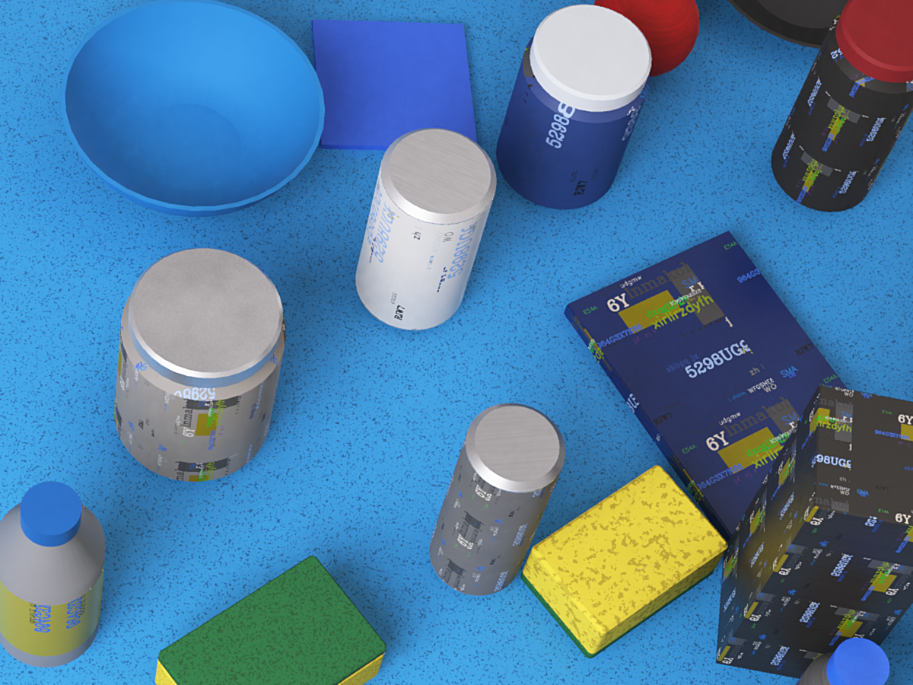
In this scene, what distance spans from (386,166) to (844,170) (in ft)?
1.027

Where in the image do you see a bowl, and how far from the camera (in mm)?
(192,106), 1471 mm

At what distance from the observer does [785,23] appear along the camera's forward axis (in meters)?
1.582

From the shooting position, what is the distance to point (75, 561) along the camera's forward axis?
3.902ft

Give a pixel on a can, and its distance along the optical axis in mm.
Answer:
(424, 227), 1321 mm

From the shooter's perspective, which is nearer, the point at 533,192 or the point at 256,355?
the point at 256,355

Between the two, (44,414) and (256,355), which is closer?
(256,355)

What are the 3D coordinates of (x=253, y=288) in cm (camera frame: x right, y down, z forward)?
(-10.9, -2.9, 127.4)

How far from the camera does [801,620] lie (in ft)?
4.189

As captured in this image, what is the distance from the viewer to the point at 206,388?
125.5 centimetres

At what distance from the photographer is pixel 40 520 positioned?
1168mm

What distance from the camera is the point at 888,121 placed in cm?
142.7

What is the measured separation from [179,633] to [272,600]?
60 millimetres

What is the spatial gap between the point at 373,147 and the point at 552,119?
0.438 feet

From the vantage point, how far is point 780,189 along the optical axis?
4.977 ft

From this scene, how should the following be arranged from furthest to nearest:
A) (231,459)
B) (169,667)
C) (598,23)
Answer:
(598,23)
(231,459)
(169,667)

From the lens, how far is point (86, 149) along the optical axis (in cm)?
140.9

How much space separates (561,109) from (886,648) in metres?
0.365

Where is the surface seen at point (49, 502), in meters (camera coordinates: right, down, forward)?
(-0.201, 0.079, 1.174)
